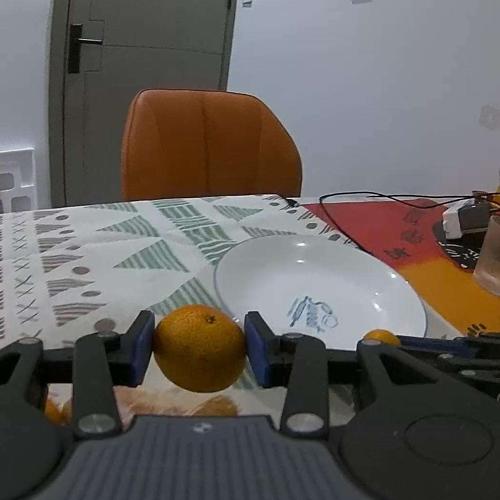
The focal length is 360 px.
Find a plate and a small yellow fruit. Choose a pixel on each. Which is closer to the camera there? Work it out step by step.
Plate: pixel (325, 290), depth ≈ 36.3 cm
Small yellow fruit: pixel (198, 345), depth ≈ 12.6 cm
Compare the depths: 12.6 < 36.3
Closer to the camera: small yellow fruit
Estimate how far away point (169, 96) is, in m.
0.771
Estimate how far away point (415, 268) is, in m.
0.446
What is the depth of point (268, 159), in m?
0.873
